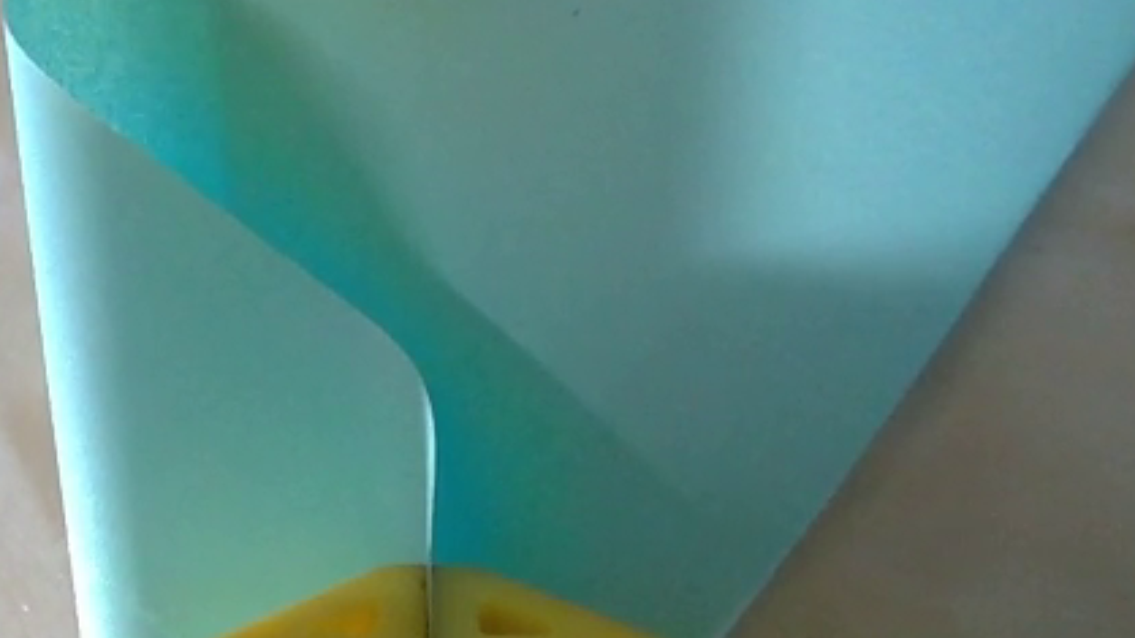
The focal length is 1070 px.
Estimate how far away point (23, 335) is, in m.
0.127
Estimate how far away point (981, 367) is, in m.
0.084
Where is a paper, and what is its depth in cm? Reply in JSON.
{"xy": [642, 166], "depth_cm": 9.5}
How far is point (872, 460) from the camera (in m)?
0.087
